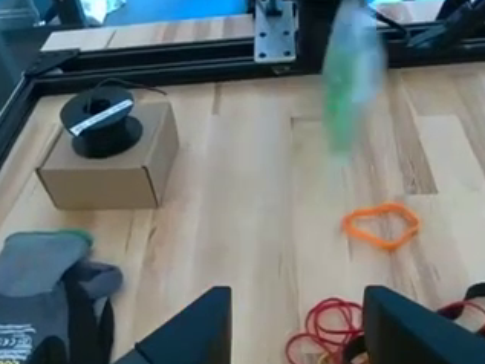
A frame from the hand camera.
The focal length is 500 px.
The estimated depth of the tape roll near x=109, y=146 from the camera is forty-five centimetres.
To fit around the tape roll near x=109, y=146, the fingers should spread six centimetres.
